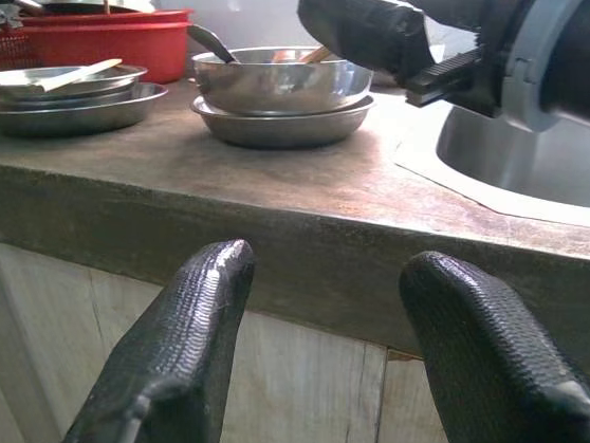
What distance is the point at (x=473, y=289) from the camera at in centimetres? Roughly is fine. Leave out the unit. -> 8
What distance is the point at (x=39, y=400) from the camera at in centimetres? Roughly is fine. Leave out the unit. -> 54
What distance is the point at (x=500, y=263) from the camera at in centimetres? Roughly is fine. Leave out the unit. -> 20
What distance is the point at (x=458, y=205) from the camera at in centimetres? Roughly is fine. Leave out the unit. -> 24
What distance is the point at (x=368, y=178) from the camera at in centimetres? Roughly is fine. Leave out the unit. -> 28
